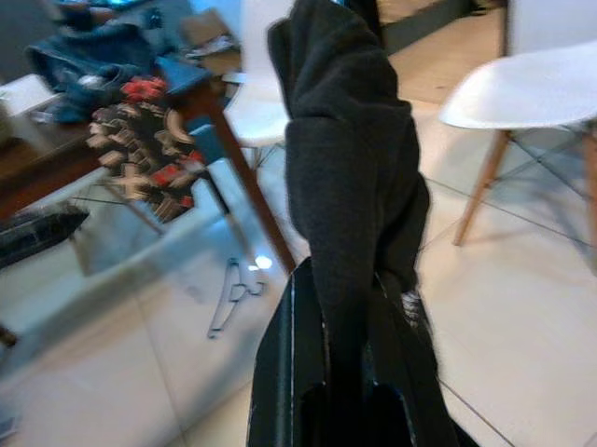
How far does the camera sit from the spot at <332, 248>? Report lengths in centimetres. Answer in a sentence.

Relative to the camera, the spot at <332, 248> sits at a depth of 8.1 centimetres.

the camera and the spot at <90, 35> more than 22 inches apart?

yes

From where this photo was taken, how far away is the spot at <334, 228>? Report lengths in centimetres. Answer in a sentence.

The camera is separated from the spot at <334, 228> by 8.2 centimetres.

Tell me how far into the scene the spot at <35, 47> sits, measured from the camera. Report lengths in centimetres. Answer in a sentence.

Measured from the camera, the spot at <35, 47> is 85.8 centimetres away.

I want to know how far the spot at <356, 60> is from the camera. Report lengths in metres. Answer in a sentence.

The z-distance from the camera to the spot at <356, 60> is 0.118 metres.

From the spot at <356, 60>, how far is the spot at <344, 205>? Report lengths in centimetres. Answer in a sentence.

A string stretched from the spot at <356, 60> to the spot at <344, 205> would measure 5.8 centimetres.

